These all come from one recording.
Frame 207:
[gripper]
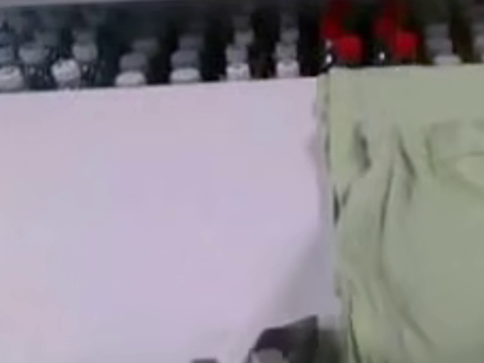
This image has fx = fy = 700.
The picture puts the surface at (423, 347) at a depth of two hundred forty-two millimetres.
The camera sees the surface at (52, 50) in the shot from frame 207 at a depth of one thousand seventy-nine millimetres.
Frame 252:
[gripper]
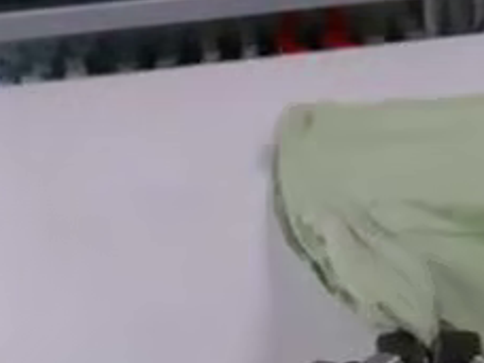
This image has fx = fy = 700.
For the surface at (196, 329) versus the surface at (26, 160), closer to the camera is the surface at (196, 329).
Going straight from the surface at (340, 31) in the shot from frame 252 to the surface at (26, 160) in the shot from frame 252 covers eight hundred forty-one millimetres.
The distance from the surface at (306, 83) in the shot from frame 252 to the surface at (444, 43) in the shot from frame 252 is one hundred thirty-one millimetres.
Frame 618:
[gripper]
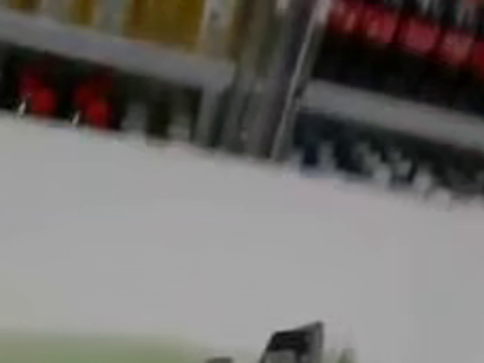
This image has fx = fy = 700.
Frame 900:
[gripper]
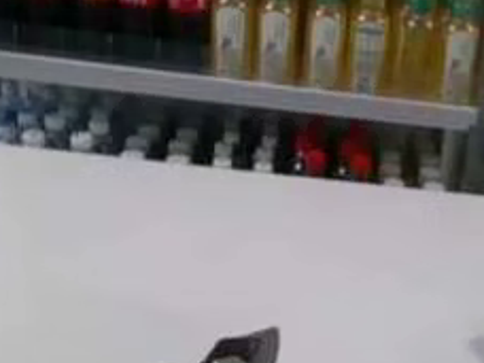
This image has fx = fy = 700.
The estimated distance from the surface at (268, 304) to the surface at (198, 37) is seven hundred fifty-five millimetres.
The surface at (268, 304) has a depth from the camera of four hundred thirty-four millimetres.
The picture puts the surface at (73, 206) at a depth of five hundred thirty-four millimetres.
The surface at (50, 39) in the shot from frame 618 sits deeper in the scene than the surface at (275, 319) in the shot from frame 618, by six hundred twenty-seven millimetres.
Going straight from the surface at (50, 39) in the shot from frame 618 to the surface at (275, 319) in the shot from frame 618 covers seven hundred thirty-six millimetres.
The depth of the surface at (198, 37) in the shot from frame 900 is one thousand one hundred twenty-three millimetres.
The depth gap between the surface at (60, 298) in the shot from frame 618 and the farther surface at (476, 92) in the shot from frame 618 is eight hundred twenty-three millimetres.
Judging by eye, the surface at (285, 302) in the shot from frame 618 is four hundred ten millimetres from the camera.
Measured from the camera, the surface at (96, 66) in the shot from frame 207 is one thousand twenty-seven millimetres away.
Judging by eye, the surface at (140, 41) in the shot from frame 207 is one thousand ninety-three millimetres from the camera.
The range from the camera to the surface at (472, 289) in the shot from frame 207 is two hundred forty-six millimetres.
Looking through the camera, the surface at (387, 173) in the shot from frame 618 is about one thousand two hundred thirteen millimetres away.
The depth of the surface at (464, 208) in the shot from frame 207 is two hundred eighty-four millimetres.
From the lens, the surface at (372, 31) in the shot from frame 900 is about one thousand seventy-four millimetres away.
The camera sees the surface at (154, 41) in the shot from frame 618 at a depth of one thousand seventy-two millimetres.
